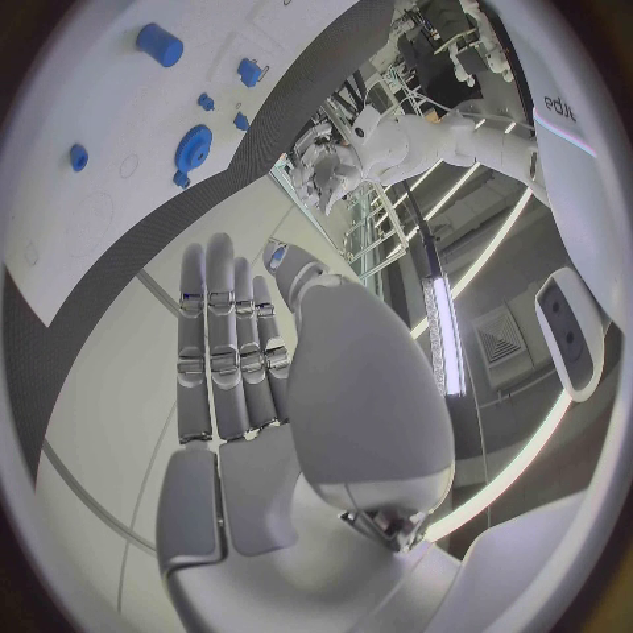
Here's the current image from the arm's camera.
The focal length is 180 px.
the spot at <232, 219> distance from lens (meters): 1.221
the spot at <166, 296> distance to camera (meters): 1.029
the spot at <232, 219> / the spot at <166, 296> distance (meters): 0.669
